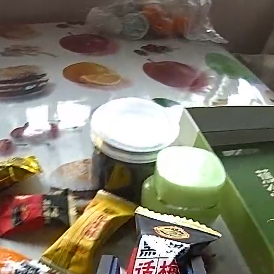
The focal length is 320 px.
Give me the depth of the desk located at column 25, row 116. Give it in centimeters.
About 33.9 centimeters.

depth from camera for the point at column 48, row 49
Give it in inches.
The depth is 18.8 inches.

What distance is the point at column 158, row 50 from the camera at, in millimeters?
I'd estimate 525 millimeters.

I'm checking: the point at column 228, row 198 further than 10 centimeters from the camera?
Yes.

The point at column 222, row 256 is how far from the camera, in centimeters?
Somewhere near 23.5 centimeters.

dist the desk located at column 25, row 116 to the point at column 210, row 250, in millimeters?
Approximately 236 millimeters.

